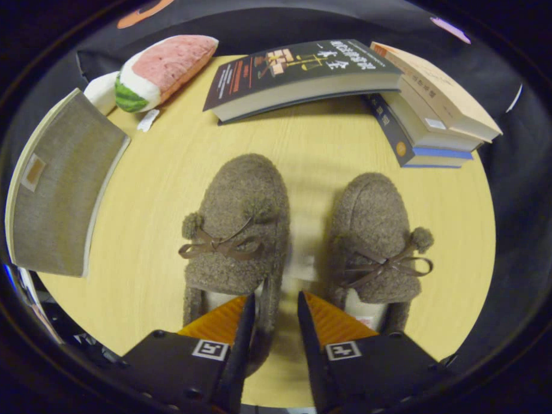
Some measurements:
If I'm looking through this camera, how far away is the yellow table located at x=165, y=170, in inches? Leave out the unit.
9.1

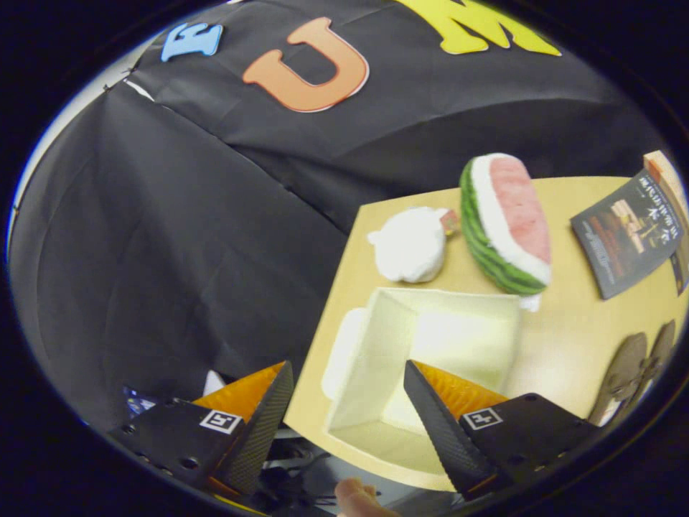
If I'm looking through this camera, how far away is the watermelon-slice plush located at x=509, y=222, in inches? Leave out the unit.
10.7

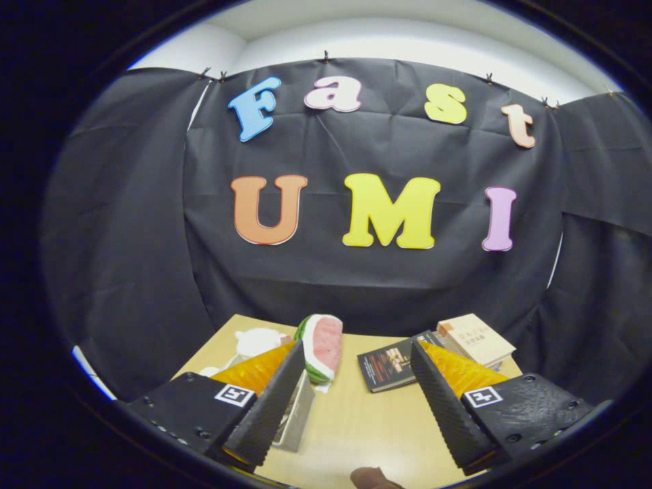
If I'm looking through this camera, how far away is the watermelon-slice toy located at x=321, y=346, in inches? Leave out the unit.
22.3

